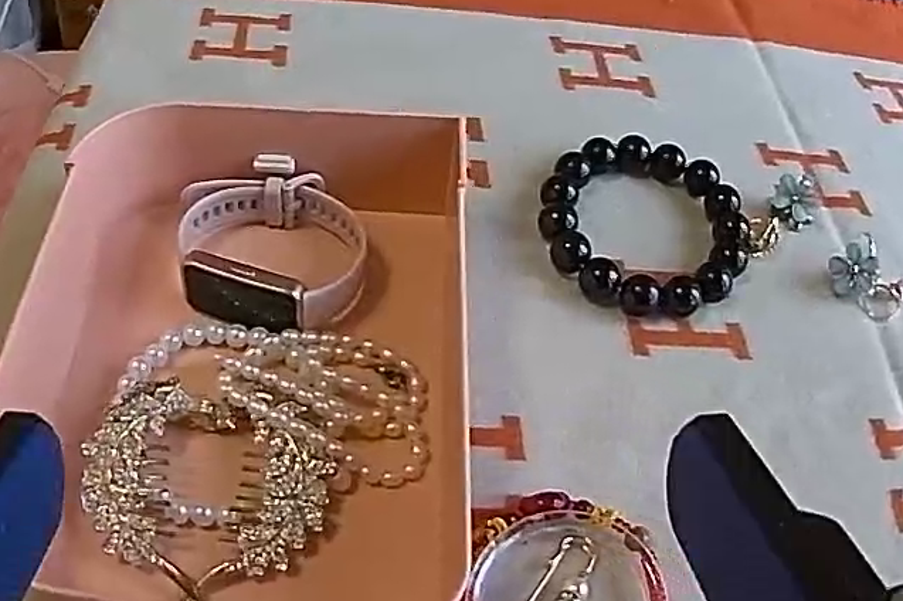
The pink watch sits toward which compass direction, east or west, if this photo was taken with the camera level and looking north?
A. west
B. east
A.

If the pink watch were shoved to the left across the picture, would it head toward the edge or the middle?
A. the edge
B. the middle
A.

